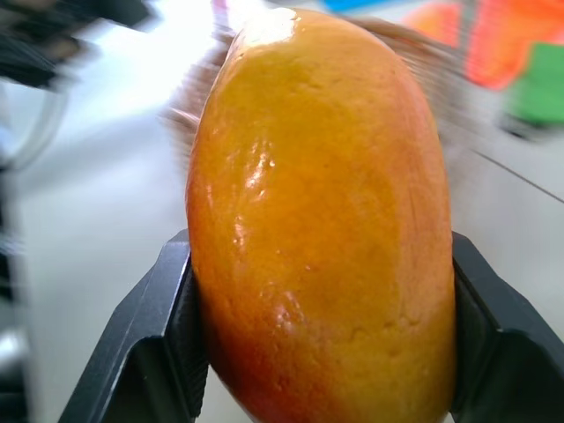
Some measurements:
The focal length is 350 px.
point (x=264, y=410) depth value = 60 millimetres
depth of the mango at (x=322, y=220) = 56 millimetres
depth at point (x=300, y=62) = 64 millimetres
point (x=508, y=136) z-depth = 310 millimetres
